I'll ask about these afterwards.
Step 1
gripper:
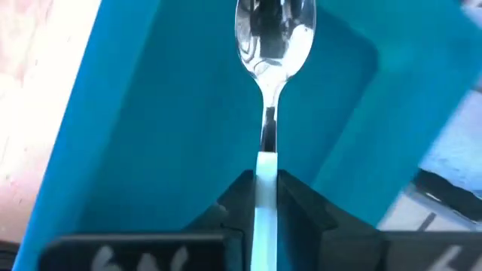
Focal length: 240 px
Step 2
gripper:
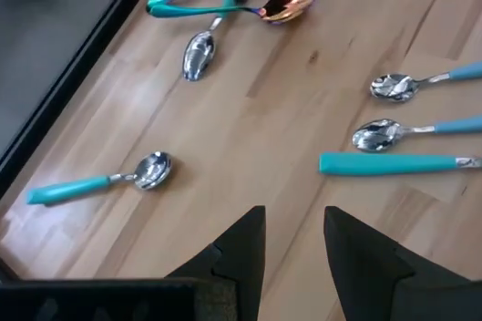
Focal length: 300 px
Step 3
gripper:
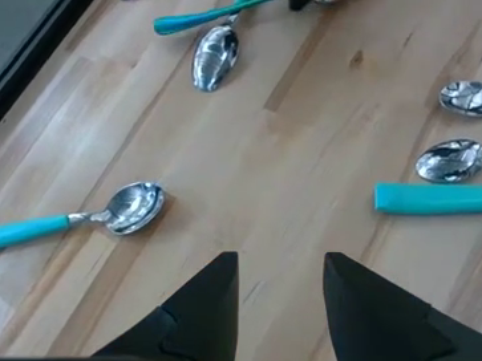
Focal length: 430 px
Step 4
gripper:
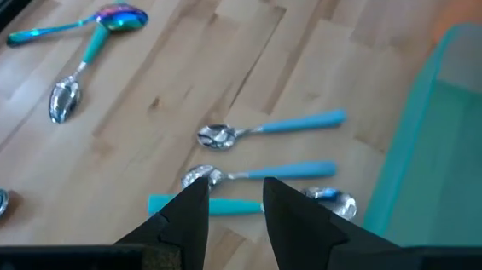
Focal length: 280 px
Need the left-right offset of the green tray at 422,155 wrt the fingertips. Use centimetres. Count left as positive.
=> -19.9
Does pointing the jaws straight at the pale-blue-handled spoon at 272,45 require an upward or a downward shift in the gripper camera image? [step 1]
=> up
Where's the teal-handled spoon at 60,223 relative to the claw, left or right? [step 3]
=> left
